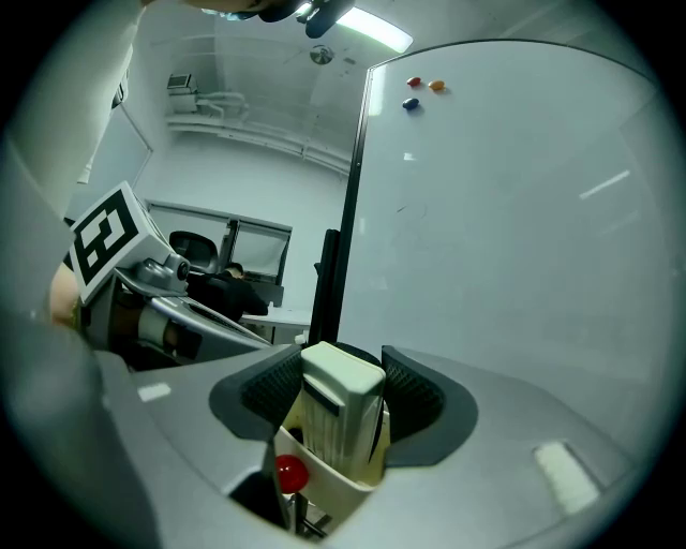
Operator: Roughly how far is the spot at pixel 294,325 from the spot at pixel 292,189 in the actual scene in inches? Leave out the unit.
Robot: 72.3
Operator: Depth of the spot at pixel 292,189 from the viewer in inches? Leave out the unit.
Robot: 84.2
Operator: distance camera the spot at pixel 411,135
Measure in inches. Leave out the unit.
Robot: 7.2
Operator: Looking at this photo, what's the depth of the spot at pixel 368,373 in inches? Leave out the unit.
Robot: 2.9
